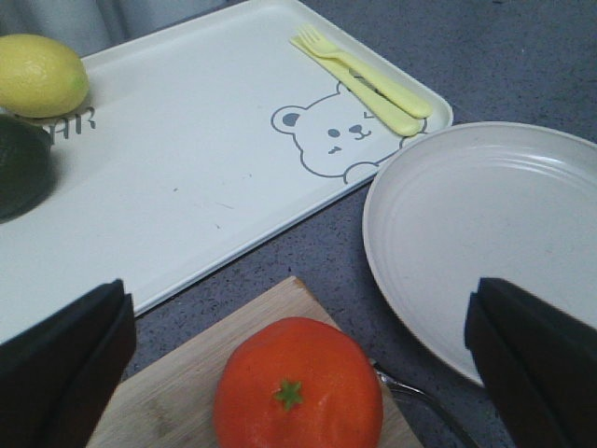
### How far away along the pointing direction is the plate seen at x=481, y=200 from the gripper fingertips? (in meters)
0.197

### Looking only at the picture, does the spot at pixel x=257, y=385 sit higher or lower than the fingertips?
Lower

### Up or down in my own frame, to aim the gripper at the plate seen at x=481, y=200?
down

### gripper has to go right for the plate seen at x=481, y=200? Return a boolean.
True

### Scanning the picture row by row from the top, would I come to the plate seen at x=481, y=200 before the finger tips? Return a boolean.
True

